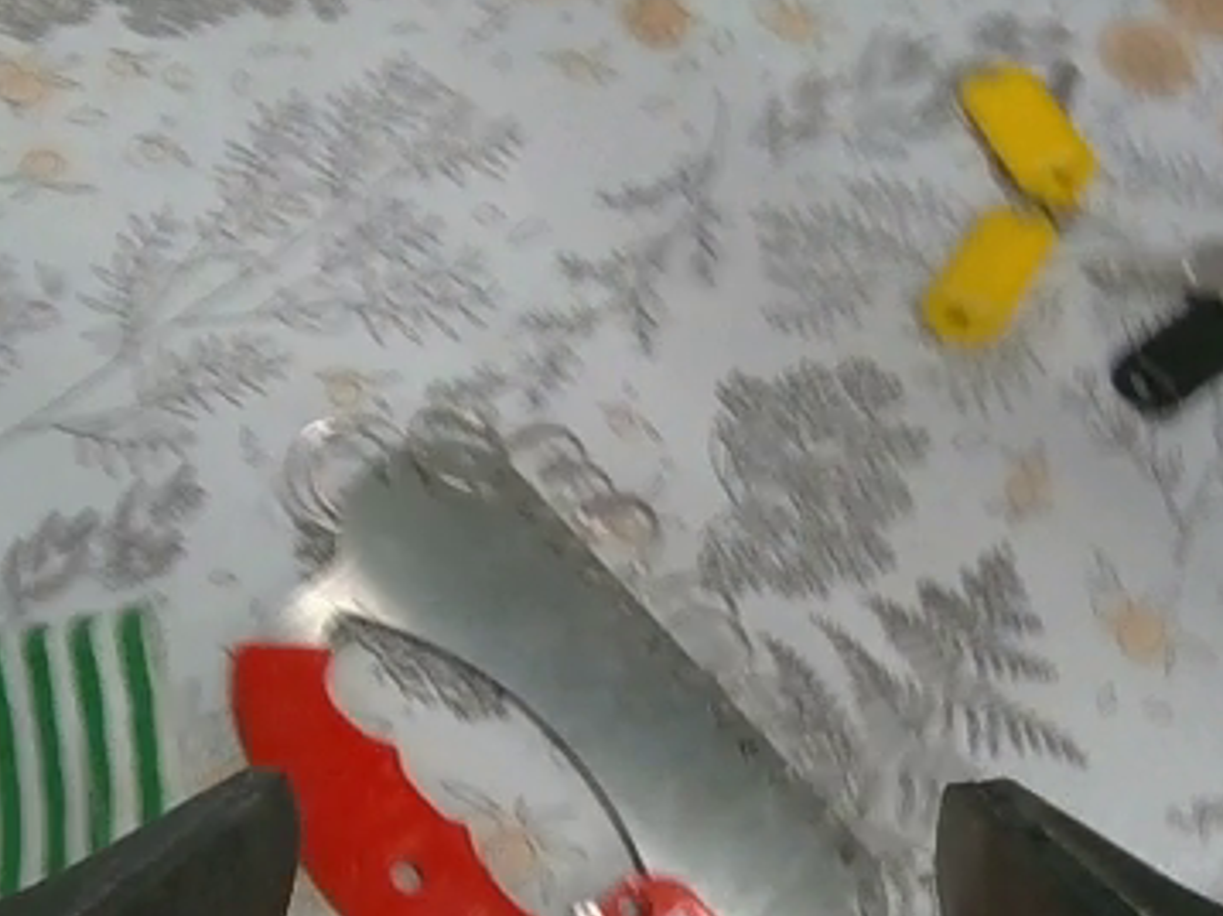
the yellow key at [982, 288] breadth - 2.1 centimeters
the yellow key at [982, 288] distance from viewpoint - 33.5 centimeters
